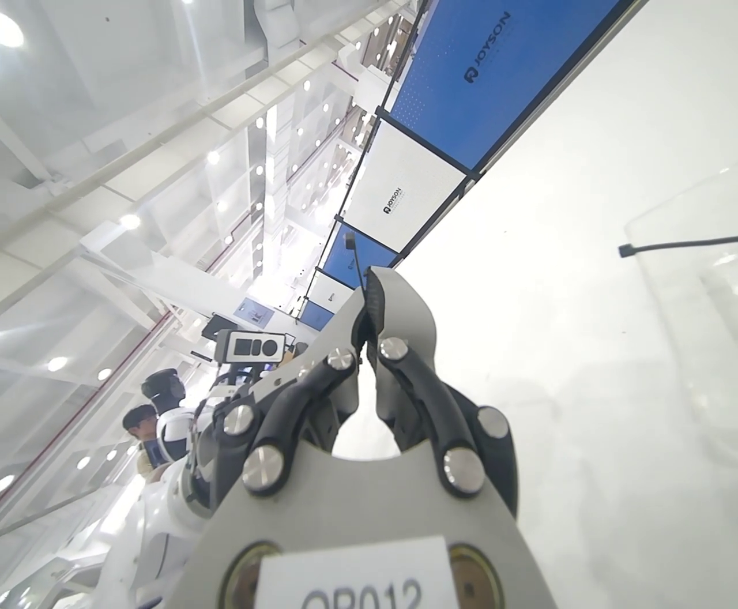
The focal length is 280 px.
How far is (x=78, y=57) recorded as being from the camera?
414.5 centimetres

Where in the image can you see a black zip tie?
(355, 262)

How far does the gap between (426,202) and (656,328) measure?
287.3cm

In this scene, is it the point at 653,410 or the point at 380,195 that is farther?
the point at 380,195

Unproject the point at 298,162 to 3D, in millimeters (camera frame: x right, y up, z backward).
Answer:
(-2314, 4003, -8017)

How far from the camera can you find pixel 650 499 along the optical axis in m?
0.099

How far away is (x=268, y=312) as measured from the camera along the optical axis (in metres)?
5.820

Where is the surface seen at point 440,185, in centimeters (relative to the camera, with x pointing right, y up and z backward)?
(67.4, 105.6, -259.7)

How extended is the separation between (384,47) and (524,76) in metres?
9.267

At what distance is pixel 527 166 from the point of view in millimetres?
341

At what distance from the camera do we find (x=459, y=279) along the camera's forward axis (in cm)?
35.3

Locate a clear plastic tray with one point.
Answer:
(669, 322)

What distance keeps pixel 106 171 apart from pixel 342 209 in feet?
17.993

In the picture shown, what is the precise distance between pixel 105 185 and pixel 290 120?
4.885m

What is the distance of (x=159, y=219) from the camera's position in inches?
236.48

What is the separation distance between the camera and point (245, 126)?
6.449 metres

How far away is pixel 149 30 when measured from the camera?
15.528 ft

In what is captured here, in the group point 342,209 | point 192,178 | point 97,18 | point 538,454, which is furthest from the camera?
point 192,178

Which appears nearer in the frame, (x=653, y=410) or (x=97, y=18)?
(x=653, y=410)
